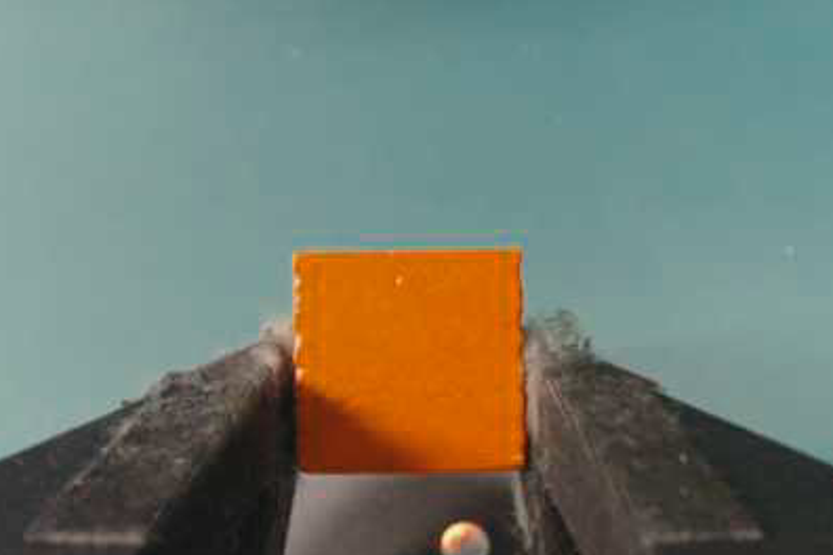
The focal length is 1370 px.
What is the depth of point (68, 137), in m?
0.323
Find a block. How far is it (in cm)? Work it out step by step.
Pixel: (409, 343)
Edges: (295, 364), (522, 359)
Apparent size = sqrt((522 - 295)^2 + (364 - 359)^2) = 227 px
True size ≈ 2.5 cm
Distance from the camera = focal length * true size / apparent size = 1370 * 2.5 / 227 = 15.1 cm
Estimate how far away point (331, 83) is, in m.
0.321
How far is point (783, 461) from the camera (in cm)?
10.6
